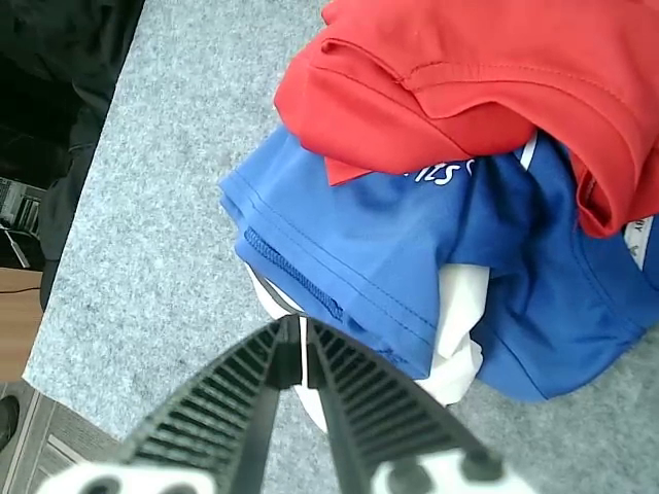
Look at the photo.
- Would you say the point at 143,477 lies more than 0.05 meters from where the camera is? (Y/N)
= Y
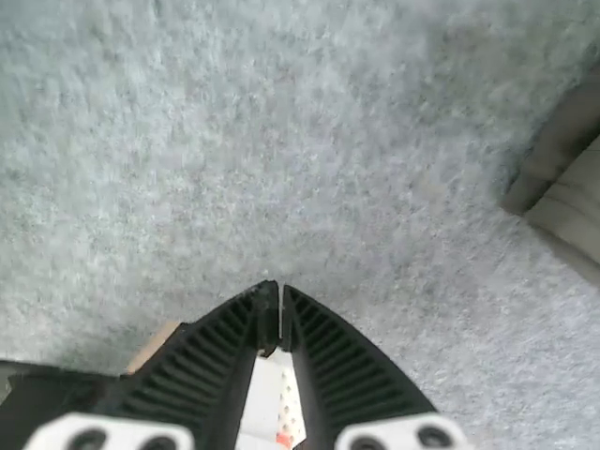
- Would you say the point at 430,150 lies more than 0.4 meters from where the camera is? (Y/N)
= N
